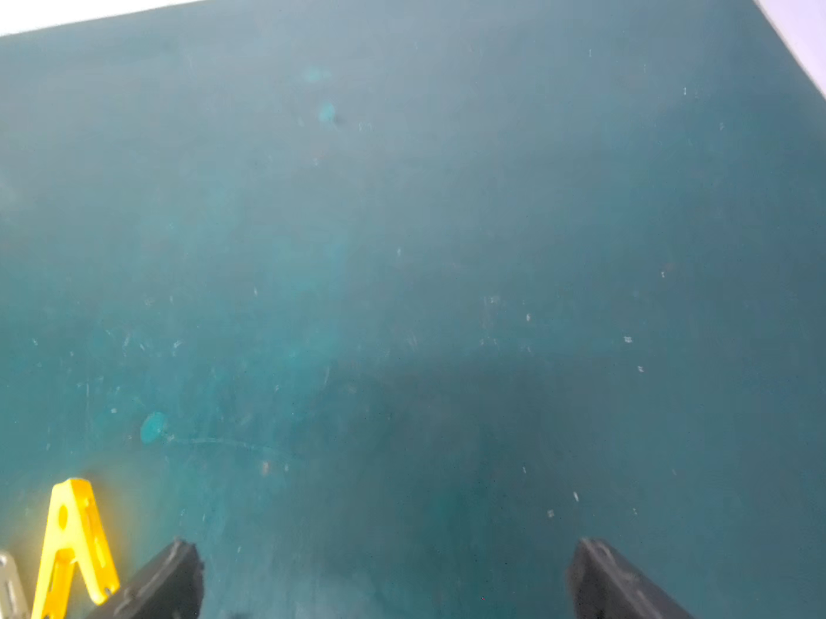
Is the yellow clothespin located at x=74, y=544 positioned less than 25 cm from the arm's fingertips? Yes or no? yes
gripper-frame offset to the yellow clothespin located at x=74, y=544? left: 13.5 cm; down: 6.1 cm; forward: 5.5 cm
